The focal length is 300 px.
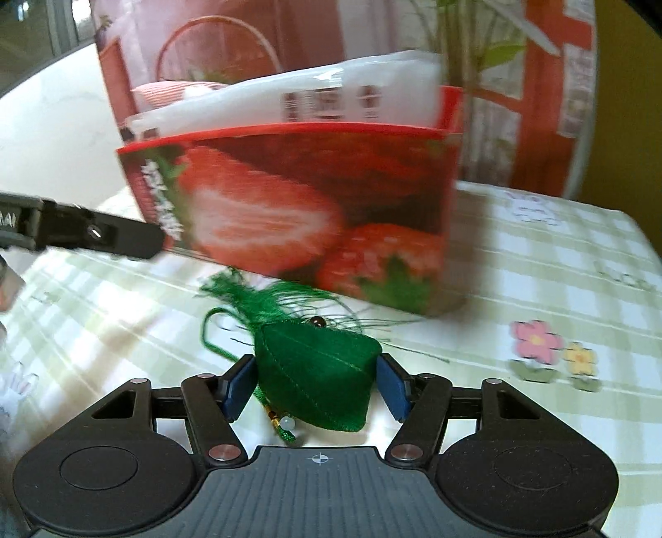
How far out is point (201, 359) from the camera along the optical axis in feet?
0.691

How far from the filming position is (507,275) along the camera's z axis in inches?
9.04

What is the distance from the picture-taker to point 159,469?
0.047 metres

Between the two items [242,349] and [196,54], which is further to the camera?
[196,54]

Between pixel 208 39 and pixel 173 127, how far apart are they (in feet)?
1.454

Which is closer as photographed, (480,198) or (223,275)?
(223,275)

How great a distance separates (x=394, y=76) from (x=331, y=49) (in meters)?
0.384

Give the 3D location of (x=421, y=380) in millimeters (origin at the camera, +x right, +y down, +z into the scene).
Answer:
(33, 29, 93)

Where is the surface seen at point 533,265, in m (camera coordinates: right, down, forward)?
(0.197, -0.023, 0.233)

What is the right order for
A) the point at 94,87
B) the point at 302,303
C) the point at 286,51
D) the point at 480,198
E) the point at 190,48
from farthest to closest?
the point at 94,87 → the point at 190,48 → the point at 286,51 → the point at 480,198 → the point at 302,303

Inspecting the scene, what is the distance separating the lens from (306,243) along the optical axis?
0.216 m

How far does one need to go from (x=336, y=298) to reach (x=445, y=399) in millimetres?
163

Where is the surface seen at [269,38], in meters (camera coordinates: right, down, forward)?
(-0.083, -0.436, 0.403)

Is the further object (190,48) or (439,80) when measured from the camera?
(190,48)

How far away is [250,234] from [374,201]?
107mm

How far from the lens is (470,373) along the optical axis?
0.174 m

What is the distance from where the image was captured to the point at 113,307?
0.869ft

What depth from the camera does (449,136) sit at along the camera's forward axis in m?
0.126

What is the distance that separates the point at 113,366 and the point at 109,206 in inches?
16.80

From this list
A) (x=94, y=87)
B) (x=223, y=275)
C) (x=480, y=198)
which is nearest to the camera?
(x=223, y=275)

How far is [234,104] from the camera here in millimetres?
177

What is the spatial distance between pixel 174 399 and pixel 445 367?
0.159 meters

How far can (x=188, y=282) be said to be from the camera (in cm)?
27.7
